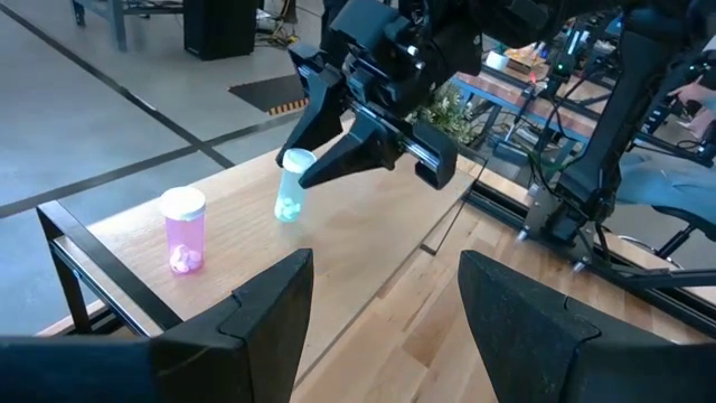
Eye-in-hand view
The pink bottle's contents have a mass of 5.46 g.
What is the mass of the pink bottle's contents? The pink bottle's contents have a mass of 5.46 g.
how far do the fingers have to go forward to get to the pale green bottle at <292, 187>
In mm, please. 191 mm.
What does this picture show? A black robot arm is reaching toward a teal bottle with a white lid on a wooden table, with a pink bottle standing nearby.
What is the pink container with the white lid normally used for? Holding pills or other small items.
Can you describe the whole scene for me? Two small translucent bottles with white lids, one pink and one teal, stand on a light wooden tabletop while another black robot arm holds its gripper at the teal one. Your own dark gripper fingers are visible at the bottom of the view. Behind the table are a grey floor with dark lines, a leafy plant and a cluttered work area with more equipment.
